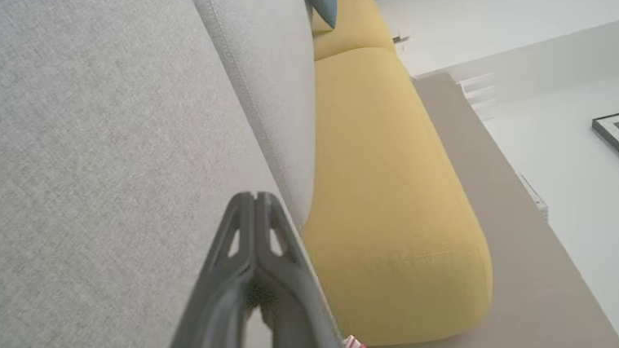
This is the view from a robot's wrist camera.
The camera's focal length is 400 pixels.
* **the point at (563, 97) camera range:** 200.1 cm
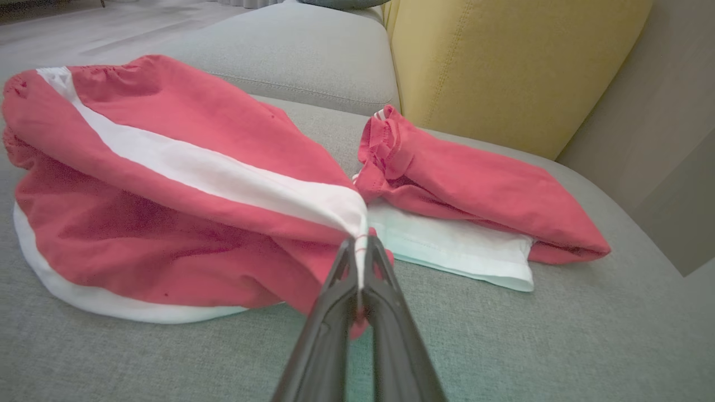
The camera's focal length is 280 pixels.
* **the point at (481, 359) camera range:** 15.7 cm
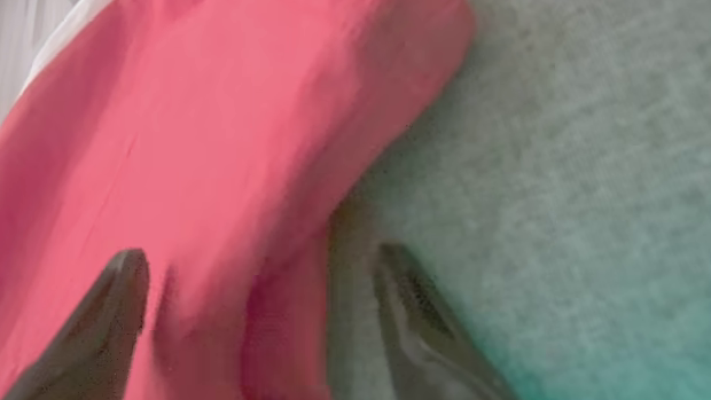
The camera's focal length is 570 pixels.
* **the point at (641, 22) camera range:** 8.8 cm
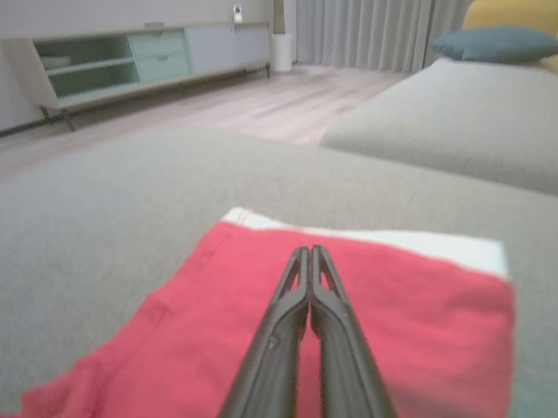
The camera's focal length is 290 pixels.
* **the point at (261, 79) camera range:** 307.2 cm
